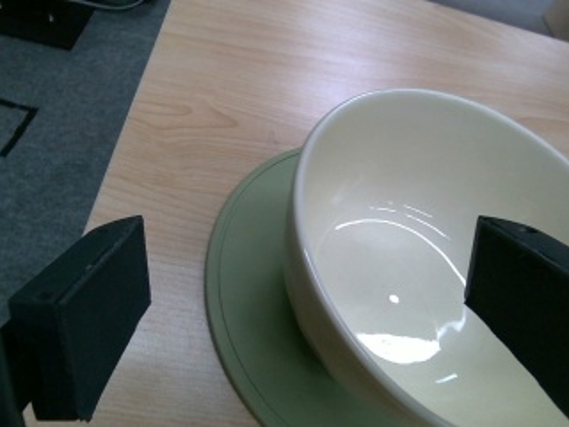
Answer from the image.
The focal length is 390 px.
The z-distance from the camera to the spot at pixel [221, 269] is 0.159 m.
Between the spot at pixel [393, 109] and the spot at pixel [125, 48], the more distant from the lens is the spot at pixel [125, 48].
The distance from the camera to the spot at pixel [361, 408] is 0.145 m.
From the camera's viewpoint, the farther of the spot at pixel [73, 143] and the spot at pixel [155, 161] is the spot at pixel [73, 143].
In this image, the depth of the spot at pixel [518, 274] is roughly 0.081 m.
